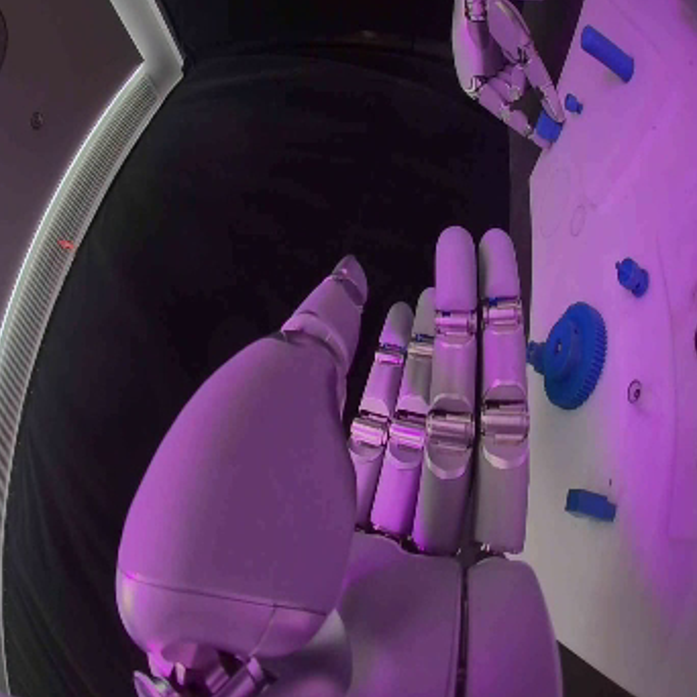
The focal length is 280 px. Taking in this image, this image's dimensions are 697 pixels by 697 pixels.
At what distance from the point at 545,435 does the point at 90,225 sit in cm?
155.5

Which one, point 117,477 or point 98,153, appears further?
point 98,153

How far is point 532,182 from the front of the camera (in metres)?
0.299

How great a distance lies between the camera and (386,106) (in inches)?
31.23

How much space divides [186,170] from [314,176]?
518 mm

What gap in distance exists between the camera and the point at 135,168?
903mm

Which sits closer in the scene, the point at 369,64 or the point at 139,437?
the point at 139,437

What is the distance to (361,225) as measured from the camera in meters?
0.688

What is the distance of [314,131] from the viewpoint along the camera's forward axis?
31.22 inches

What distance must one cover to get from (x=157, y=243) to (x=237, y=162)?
344 millimetres

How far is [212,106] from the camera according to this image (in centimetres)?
92.5

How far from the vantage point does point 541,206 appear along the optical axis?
0.272m

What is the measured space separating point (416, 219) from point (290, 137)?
47.2cm

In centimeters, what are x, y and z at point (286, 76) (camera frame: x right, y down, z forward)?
(-22.2, -88.7, 90.4)

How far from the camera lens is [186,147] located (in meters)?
0.874

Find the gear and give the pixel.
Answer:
(569, 357)

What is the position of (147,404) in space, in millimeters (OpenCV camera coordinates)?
(-540, 117, 616)
